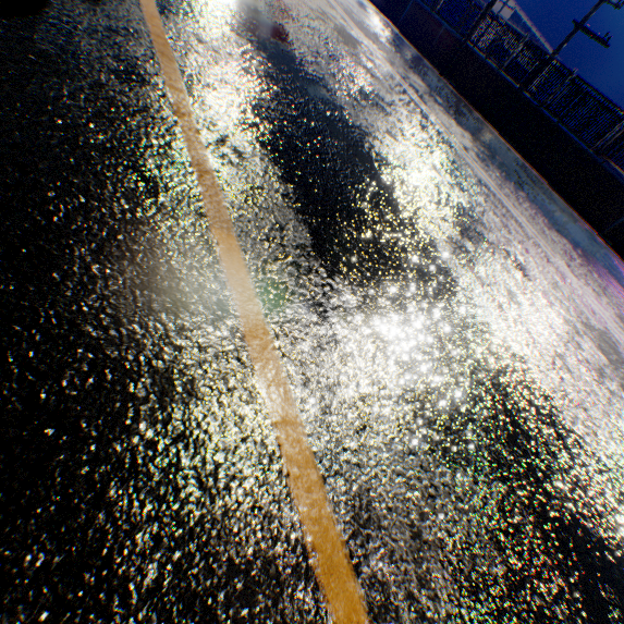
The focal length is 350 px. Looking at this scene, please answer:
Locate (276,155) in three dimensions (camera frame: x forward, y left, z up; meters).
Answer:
(2.70, 0.27, 1.20)

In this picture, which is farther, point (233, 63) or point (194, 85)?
point (233, 63)

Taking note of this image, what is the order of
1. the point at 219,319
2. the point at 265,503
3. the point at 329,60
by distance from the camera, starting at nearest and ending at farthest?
the point at 265,503
the point at 219,319
the point at 329,60

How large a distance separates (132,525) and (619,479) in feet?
10.4

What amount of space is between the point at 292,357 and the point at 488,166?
26.0ft

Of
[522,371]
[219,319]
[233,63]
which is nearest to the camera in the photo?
[219,319]

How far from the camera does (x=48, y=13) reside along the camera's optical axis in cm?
226

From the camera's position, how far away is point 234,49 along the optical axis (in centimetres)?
361

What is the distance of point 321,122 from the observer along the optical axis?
366 cm

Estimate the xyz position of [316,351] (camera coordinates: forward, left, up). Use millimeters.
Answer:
(1699, -24, -192)

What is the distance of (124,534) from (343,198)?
2.55m

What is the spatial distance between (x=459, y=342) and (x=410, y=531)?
55.6 inches

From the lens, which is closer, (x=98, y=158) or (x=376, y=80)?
(x=98, y=158)

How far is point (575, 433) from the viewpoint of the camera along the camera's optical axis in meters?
2.51

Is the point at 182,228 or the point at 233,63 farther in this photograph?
the point at 233,63

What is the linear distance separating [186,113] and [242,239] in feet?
3.77

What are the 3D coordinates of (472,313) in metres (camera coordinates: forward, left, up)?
(2.82, -1.32, -0.01)

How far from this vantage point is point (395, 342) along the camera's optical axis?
206 cm

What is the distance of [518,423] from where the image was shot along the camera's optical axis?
2.22 metres

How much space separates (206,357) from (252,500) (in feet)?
1.78

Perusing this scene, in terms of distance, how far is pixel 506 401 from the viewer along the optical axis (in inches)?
90.5

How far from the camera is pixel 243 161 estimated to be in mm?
2397

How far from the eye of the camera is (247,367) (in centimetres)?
145
